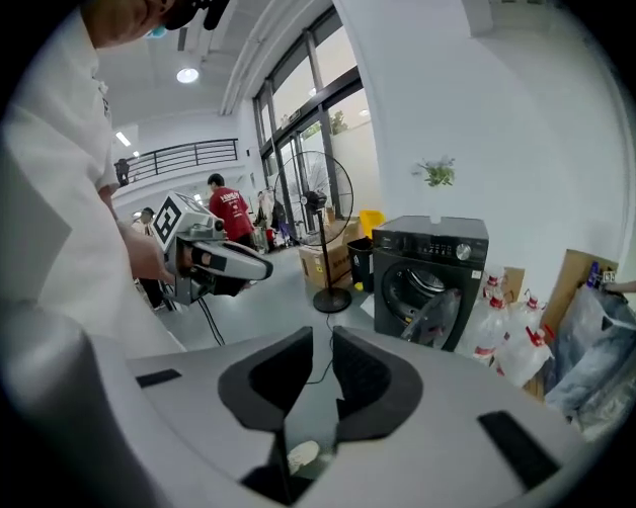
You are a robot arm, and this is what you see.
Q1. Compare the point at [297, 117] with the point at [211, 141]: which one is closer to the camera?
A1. Looks like the point at [297, 117].

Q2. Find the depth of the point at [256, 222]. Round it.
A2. Estimated at 4.0 meters.

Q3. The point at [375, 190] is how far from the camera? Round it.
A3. I'd say 1.8 meters.

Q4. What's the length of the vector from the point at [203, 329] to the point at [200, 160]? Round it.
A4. That's roughly 4.8 meters.

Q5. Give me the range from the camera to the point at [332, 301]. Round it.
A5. Depth: 1.6 meters.

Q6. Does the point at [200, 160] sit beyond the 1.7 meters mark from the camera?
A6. Yes.

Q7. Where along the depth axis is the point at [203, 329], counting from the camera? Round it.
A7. That's 1.4 meters.

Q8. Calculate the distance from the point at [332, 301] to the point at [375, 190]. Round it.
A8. That's roughly 1.5 meters.

